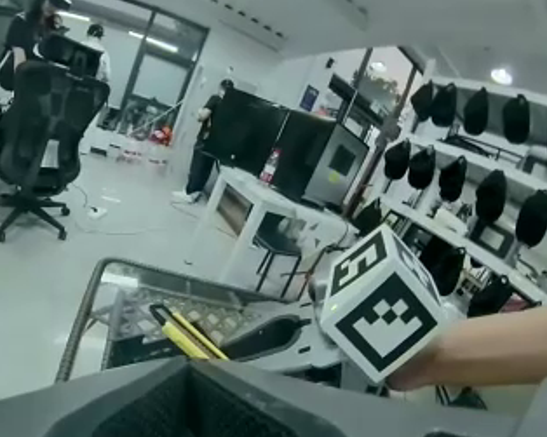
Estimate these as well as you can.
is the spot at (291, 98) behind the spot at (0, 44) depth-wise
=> Yep.
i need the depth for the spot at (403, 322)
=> 0.17 metres.
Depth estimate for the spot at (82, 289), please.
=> 1.04 metres.
